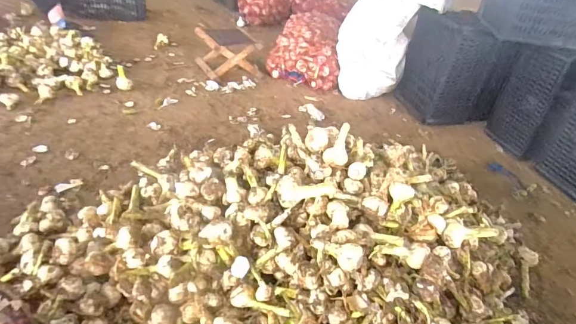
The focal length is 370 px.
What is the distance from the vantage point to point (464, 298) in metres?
0.75

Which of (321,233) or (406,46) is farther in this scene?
(406,46)

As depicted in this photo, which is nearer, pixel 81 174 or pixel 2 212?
pixel 2 212

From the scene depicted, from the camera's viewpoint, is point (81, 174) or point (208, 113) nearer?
point (81, 174)

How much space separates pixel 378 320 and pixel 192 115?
1.11 meters

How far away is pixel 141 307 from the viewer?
0.78 meters

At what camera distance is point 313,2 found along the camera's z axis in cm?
252.4

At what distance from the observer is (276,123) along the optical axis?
1533 millimetres

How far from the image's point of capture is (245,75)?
1.86m

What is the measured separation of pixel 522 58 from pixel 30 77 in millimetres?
1969

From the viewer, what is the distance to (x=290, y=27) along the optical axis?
202.9 cm

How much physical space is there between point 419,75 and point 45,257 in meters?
1.54

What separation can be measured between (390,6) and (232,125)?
83.7 cm

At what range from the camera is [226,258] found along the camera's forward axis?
31.25 inches

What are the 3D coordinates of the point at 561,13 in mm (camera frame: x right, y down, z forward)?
(949, -514, 1226)

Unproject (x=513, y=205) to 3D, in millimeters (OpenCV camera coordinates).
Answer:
(774, 150, 1217)

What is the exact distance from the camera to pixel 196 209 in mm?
862

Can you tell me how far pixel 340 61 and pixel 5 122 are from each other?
1.36 metres

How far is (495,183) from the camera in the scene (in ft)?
4.49

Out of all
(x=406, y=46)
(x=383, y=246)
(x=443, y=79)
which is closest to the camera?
(x=383, y=246)

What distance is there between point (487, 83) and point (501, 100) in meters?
0.10

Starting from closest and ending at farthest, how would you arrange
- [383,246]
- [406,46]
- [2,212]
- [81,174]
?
[383,246]
[2,212]
[81,174]
[406,46]

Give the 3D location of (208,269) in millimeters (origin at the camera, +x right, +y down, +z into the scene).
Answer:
(-171, 235, 811)
